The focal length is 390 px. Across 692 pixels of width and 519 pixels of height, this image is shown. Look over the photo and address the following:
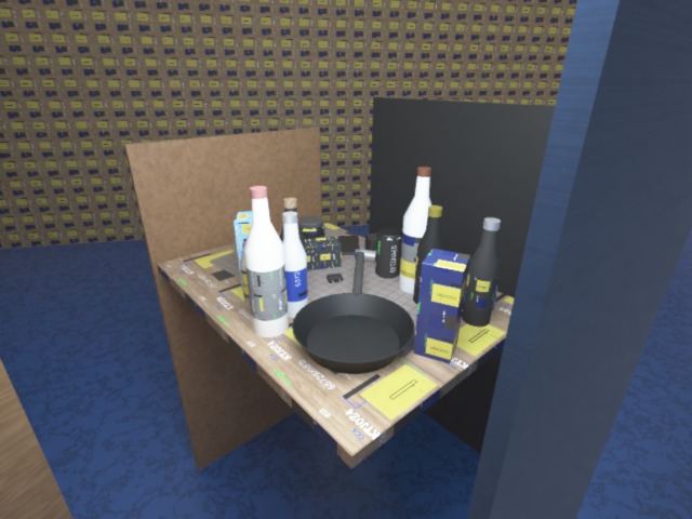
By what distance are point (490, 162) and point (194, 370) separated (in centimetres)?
117.3

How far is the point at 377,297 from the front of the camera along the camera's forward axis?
2.832ft

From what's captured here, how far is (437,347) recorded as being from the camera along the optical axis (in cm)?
72.6

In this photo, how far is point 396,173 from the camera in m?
1.48

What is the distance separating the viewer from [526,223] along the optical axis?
1.16 m

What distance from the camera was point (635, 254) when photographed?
0.42 m

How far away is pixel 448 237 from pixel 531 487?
1.00m

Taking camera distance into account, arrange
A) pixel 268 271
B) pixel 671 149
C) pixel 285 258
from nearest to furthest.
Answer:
pixel 671 149, pixel 268 271, pixel 285 258

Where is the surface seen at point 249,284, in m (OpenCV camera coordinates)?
(-0.190, 0.050, 0.766)

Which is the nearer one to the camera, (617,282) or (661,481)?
(617,282)

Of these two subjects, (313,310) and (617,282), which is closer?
(617,282)

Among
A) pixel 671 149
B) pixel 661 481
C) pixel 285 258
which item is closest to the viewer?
pixel 671 149

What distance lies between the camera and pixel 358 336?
0.80m

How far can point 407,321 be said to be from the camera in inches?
31.20

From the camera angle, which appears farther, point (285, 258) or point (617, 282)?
point (285, 258)

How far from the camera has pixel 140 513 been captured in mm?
1338

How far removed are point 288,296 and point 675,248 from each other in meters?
0.69

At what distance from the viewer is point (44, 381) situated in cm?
191.7

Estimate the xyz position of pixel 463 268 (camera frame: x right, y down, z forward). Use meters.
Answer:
(0.196, 0.015, 0.654)

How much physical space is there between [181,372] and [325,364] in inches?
31.78

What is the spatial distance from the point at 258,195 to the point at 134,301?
7.599 feet

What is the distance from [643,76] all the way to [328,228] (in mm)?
1160

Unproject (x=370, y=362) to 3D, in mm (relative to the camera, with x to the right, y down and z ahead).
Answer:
(42, 176, 668)
